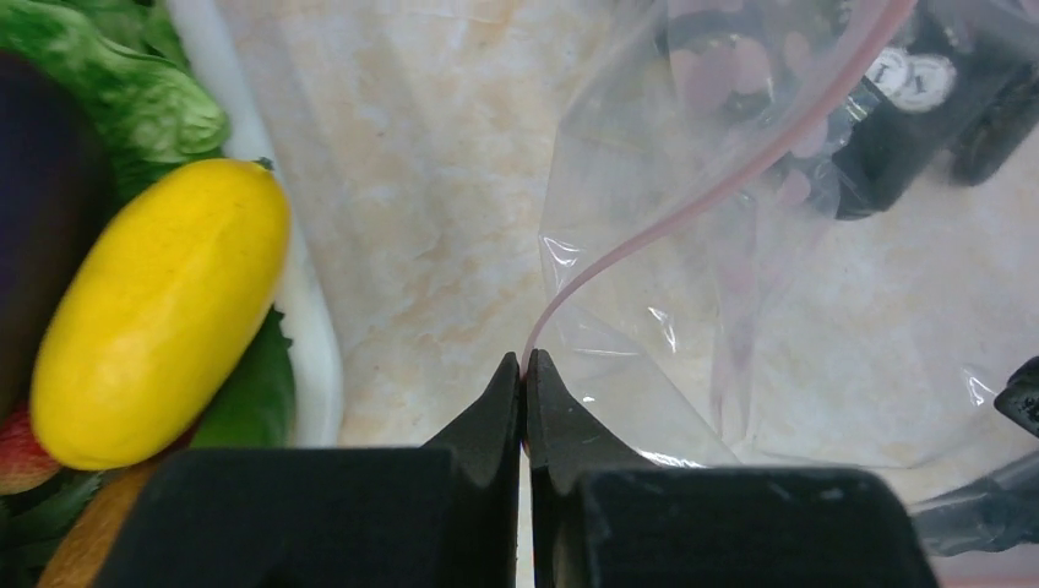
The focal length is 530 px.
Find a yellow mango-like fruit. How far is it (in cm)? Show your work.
Pixel: (167, 299)
Edge pixels: (62, 462), (256, 163)
Size in the image = √((256 - 62)² + (462 - 163)²) = 356 px
True size ≈ 11.3 cm
Depth = focal length · true size / size in the image = 530 · 11.3 / 356 = 16.8 cm
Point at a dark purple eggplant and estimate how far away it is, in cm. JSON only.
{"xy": [55, 165], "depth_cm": 15.8}
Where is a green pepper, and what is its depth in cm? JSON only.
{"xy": [250, 410], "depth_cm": 18.8}
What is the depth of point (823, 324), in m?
0.392
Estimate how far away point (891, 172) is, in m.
0.351
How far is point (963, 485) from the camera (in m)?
0.388
